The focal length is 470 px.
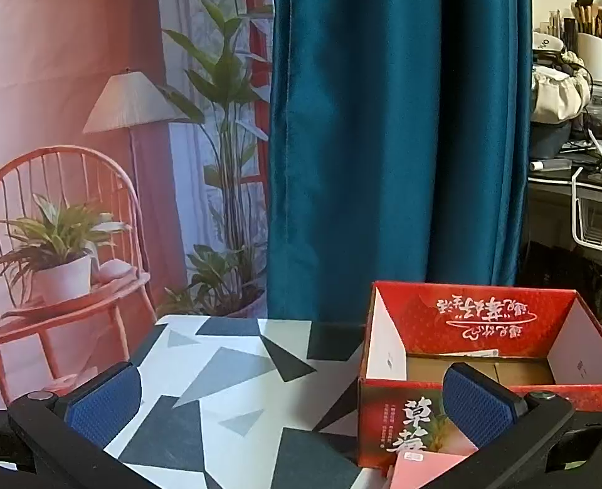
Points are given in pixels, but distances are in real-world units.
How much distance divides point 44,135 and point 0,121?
102mm

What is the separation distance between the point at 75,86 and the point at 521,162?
0.867 meters

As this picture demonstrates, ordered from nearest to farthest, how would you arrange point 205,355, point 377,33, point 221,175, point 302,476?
1. point 302,476
2. point 377,33
3. point 205,355
4. point 221,175

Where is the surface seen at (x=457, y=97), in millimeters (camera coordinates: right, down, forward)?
(229, -215, 636)

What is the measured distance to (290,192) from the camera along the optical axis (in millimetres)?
677

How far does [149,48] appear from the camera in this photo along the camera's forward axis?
96.4cm

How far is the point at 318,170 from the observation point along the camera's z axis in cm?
66.3

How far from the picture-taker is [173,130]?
107.3 cm

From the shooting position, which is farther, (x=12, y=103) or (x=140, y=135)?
(x=140, y=135)

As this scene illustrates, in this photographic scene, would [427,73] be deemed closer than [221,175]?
Yes

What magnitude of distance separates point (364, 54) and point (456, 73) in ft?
0.494

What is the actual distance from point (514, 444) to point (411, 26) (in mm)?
576

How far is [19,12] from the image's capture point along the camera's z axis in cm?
71.0

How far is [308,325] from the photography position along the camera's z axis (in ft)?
2.593

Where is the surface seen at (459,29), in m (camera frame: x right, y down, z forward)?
(0.228, -0.307, 0.593)

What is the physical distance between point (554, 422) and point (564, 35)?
117.4 cm

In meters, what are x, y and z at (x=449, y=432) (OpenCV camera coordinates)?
(0.157, 0.196, 0.446)

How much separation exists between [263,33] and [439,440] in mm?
1124

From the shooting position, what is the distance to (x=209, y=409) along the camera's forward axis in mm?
590

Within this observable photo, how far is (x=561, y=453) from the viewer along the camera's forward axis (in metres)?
0.079

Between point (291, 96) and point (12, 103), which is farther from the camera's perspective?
point (12, 103)

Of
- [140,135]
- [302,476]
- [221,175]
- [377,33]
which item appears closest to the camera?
[302,476]

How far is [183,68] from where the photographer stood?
3.437 feet
